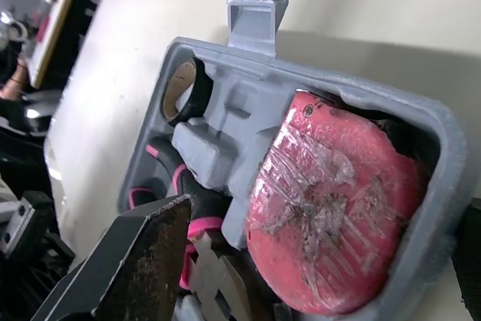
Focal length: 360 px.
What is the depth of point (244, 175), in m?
0.133
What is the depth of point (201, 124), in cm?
16.7
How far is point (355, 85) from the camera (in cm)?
9.4
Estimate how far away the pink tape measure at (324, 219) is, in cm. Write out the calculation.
Physical size ≈ 5.4 cm
Endpoints: (286, 302), (371, 121)
Apparent size = sqrt((371 - 286)^2 + (302 - 121)^2) = 200 px
Depth = focal length * physical size / apparent size = 360 * 5.4 / 200 = 9.7 cm
